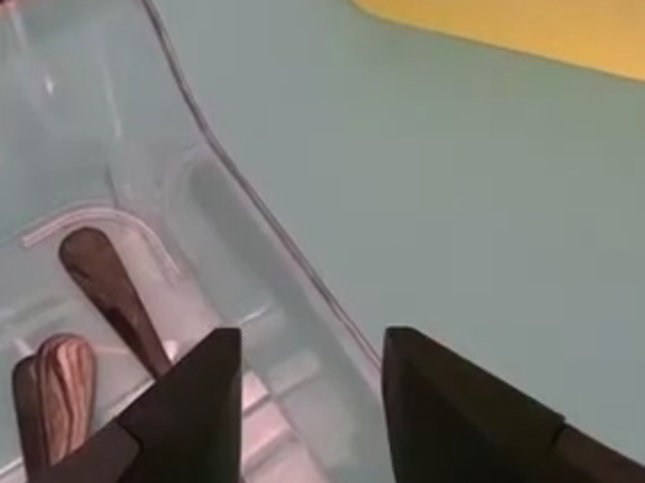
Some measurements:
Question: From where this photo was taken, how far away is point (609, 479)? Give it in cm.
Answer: From where the picture was taken, point (609, 479) is about 6.6 centimeters away.

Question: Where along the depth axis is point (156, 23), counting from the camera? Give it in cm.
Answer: Point (156, 23) appears at a camera distance of 28.1 centimeters.

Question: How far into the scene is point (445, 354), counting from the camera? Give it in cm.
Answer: From the viewpoint of this photo, point (445, 354) is 9.7 centimeters away.

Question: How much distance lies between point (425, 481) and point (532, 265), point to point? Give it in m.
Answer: The segment joining point (425, 481) and point (532, 265) has a length of 0.180 meters.

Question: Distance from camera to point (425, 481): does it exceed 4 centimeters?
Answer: Yep

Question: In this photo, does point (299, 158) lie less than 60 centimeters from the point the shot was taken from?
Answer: Yep

